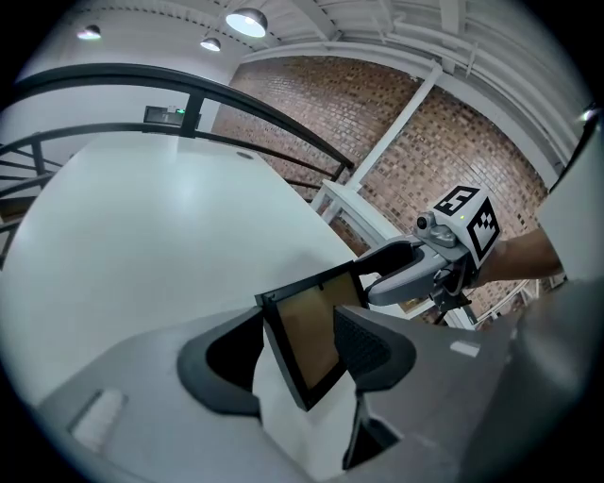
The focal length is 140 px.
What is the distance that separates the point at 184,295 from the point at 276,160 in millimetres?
2724

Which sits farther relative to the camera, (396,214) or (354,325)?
(396,214)

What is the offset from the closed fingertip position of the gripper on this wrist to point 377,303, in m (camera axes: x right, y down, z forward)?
(0.072, 0.014, 0.022)

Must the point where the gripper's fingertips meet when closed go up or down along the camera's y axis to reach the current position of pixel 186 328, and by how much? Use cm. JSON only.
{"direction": "down", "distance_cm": 2.7}

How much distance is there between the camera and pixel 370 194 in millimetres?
1528

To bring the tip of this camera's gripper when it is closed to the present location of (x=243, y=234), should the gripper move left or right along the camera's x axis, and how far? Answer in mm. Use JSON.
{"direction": "left", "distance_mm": 100}

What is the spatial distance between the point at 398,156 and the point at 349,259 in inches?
63.75

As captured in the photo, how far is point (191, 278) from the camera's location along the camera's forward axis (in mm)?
127

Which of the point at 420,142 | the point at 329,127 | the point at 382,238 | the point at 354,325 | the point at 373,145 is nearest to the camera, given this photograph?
the point at 354,325

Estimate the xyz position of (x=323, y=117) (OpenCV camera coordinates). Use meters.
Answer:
(0.303, -1.759, 1.657)

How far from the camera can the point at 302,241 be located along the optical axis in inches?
11.04

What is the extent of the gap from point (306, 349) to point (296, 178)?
2.336m

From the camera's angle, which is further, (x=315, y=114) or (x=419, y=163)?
(x=315, y=114)

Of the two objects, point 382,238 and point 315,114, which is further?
point 315,114

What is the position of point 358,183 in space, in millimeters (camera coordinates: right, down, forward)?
(571, -574, 1338)

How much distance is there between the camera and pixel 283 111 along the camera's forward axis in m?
2.031

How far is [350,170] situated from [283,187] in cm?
151.4

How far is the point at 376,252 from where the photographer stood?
0.205 meters

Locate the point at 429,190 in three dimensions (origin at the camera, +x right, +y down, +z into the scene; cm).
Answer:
(130.9, -51.0, 112.2)

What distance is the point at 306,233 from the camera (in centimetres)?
30.7

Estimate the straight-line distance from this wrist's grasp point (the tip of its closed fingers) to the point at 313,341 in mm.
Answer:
38

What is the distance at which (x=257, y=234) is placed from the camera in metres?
0.228

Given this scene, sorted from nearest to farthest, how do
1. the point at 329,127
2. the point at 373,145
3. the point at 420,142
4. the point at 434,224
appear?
the point at 434,224 → the point at 420,142 → the point at 373,145 → the point at 329,127

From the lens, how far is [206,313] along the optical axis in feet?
0.370

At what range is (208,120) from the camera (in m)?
3.540

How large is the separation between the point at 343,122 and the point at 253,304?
7.217ft

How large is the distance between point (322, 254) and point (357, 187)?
129.5 centimetres
